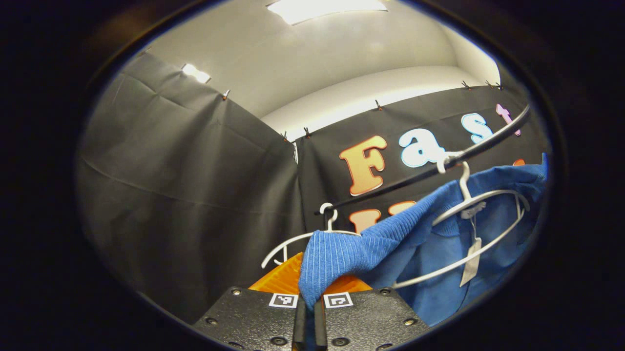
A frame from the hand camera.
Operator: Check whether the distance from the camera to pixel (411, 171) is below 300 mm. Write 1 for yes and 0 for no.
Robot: 0
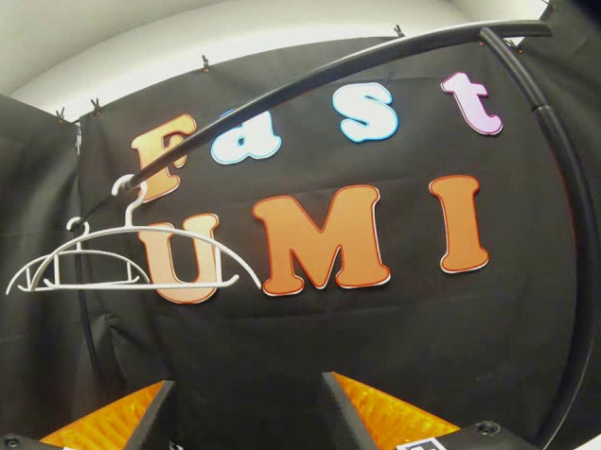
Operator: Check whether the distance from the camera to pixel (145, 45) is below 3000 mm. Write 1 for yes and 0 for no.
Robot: 1
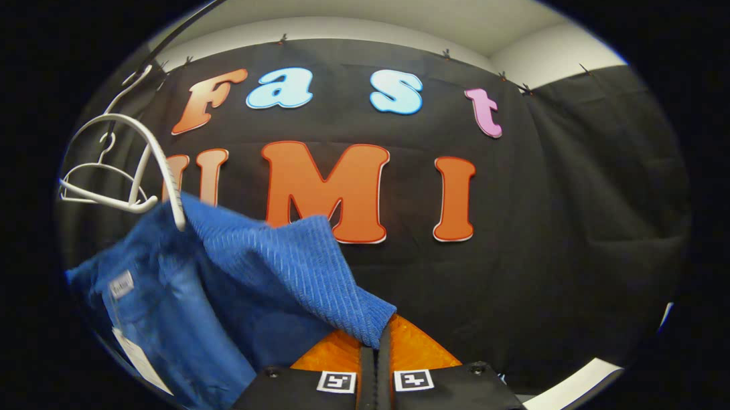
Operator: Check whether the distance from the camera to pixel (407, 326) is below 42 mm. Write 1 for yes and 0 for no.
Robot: 0
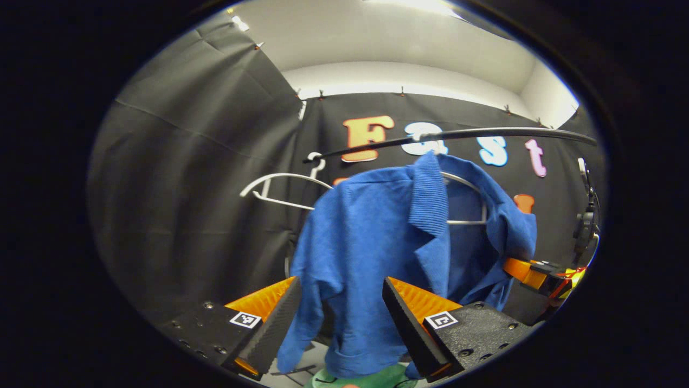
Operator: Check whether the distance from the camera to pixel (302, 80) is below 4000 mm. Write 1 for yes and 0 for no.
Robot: 1
